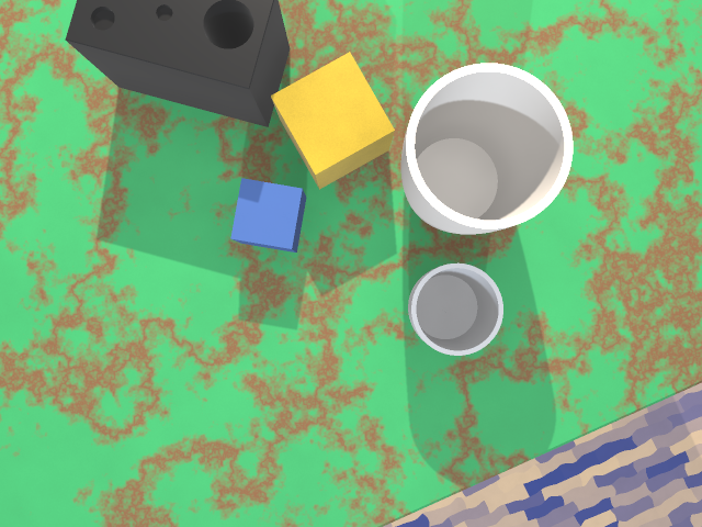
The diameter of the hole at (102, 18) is 1.2 cm.
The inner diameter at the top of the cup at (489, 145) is 6.8 cm.
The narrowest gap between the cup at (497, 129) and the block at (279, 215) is 5.5 cm.
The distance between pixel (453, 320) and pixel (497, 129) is 11.4 cm.
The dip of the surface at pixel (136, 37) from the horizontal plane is 0 deg.
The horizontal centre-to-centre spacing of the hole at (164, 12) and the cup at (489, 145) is 17.2 cm.
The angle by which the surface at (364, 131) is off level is 0 deg.
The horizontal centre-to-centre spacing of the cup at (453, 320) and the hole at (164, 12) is 21.1 cm.
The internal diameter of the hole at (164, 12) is 0.8 cm.
